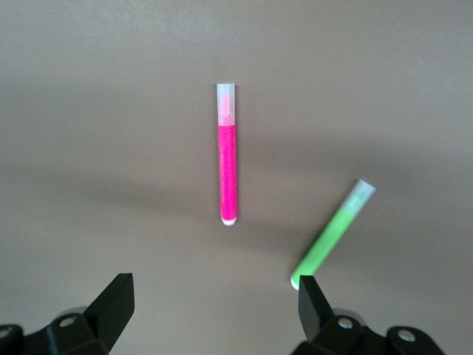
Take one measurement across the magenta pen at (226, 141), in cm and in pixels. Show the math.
True size ~ 13.2 cm
Opposite edges: (225, 83), (229, 224)
Size in pixels = sqrt((229 - 225)**2 + (224 - 83)**2) = 141 px
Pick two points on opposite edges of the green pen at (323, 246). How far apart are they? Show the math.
True size ~ 13.0 cm
Opposite edges: (294, 287), (368, 183)
Size in pixels = sqrt((368 - 294)**2 + (287 - 183)**2) = 128 px
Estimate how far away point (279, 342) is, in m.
0.34
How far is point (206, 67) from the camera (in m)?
0.24
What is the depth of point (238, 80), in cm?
24.6
